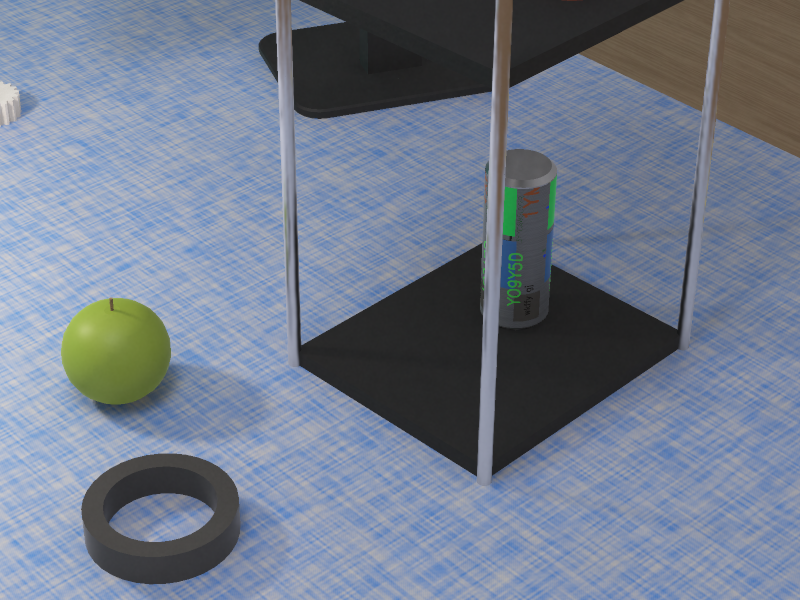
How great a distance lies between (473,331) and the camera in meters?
1.407

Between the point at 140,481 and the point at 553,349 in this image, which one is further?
the point at 553,349

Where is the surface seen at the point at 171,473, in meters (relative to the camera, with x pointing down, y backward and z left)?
(0.119, -1.259, 0.157)

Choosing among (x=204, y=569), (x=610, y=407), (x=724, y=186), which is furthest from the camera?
(x=724, y=186)

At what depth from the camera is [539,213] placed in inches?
53.05

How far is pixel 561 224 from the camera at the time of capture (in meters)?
1.557

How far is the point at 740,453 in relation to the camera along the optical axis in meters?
1.309

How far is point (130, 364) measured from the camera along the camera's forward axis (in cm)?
130.8

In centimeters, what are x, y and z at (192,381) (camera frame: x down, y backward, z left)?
(6.1, -137.4, 15.5)

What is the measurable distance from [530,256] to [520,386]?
0.098m

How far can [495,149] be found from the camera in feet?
3.689

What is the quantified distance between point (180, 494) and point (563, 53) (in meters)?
0.404

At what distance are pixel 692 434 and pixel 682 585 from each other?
15.9cm

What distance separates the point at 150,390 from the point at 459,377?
22.7cm

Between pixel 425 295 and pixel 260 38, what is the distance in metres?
0.496

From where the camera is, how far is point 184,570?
3.917 feet

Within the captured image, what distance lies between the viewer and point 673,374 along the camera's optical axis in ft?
4.544

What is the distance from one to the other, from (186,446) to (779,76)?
2319 mm

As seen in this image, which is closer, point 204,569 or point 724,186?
point 204,569

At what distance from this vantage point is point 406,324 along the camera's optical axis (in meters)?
1.414

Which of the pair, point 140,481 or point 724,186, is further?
point 724,186

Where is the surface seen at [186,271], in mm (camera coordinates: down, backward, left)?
(-23, -1495, 174)

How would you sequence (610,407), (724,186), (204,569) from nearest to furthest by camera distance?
(204,569), (610,407), (724,186)
